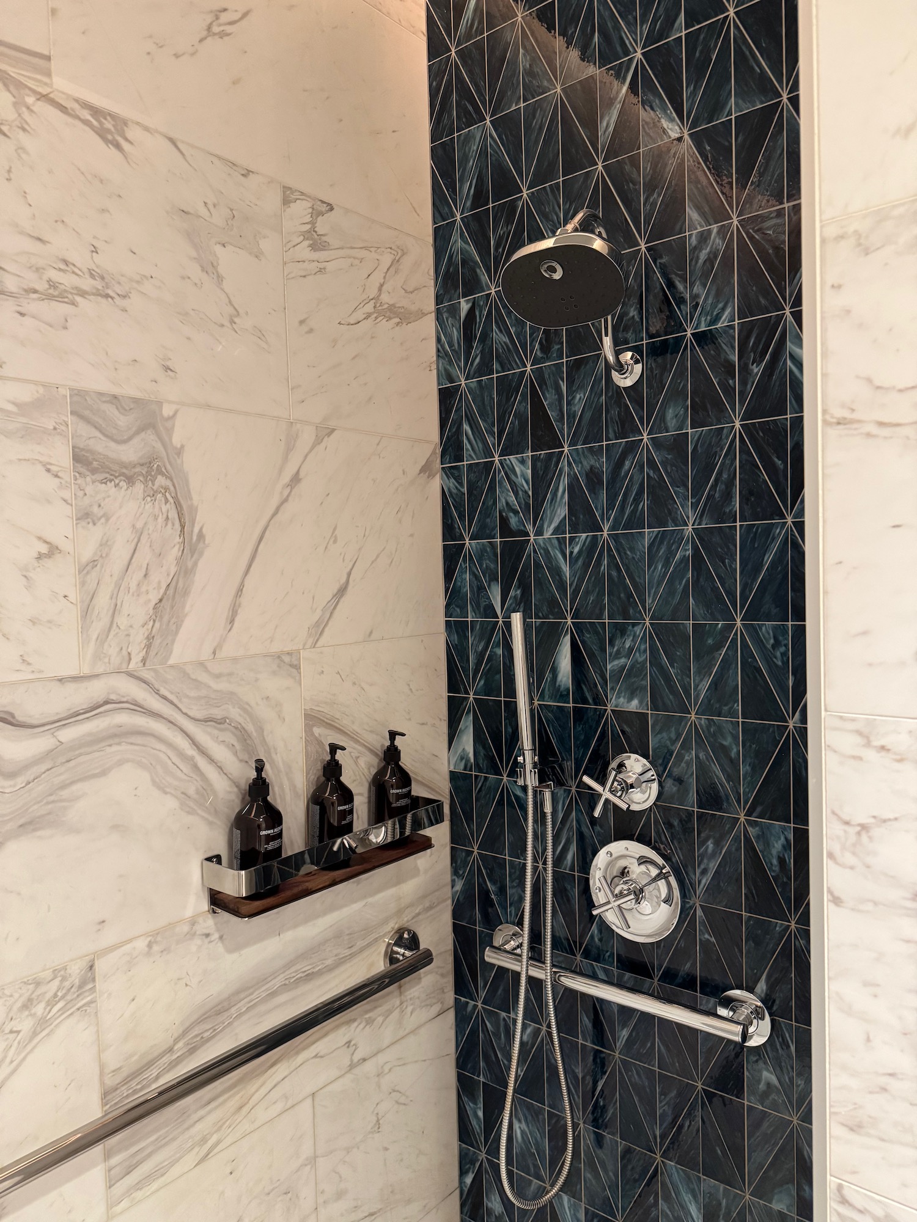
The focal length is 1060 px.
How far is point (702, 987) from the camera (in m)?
1.53
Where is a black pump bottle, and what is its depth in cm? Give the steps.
Position in the image: (257, 828)
Endpoints: (258, 893), (260, 760)
Size in the image = sqrt((260 - 258)^2 + (893 - 760)^2) = 133 px
Real size: about 18.3 cm
Distance from the camera = focal length * real size / size in the image = 1060 * 18.3 / 133 = 145.8 cm
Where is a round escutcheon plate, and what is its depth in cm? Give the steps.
Position in the image: (634, 891)
Endpoints: (606, 844), (662, 936)
Size in the image = sqrt((662 - 606)^2 + (936 - 844)^2) = 108 px
Real size: about 16.1 cm
Distance from the camera = focal length * real size / size in the image = 1060 * 16.1 / 108 = 158.0 cm
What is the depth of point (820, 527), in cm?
94.5
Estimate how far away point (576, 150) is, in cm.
162.7
